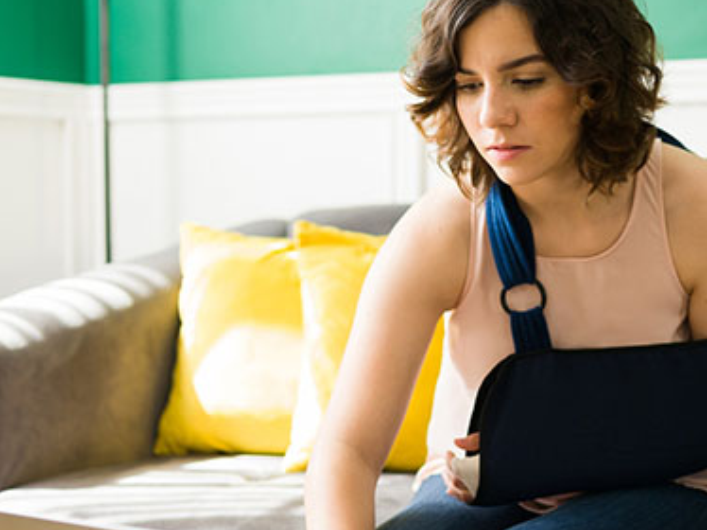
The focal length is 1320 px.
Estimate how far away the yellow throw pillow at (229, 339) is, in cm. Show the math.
Opposite edges: (248, 234), (222, 453)
Physical span ≈ 37.9 cm
Apparent span = √((248 - 222)² + (453 - 234)²) = 221 px
Distance from the camera = focal length · physical span / apparent span = 1320 · 37.9 / 221 = 226.4 cm
